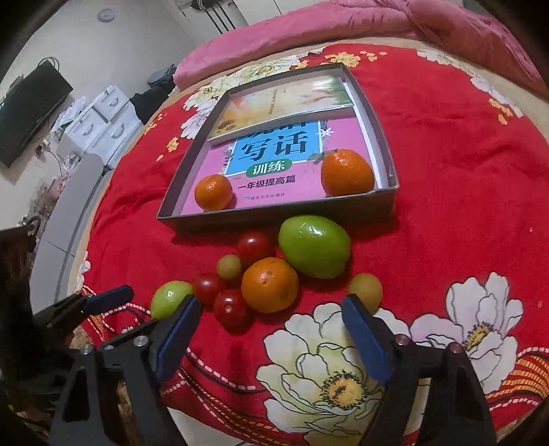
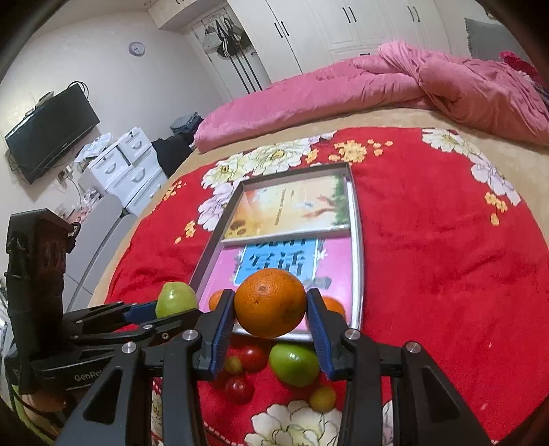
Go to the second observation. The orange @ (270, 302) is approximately 4.1 cm in width.
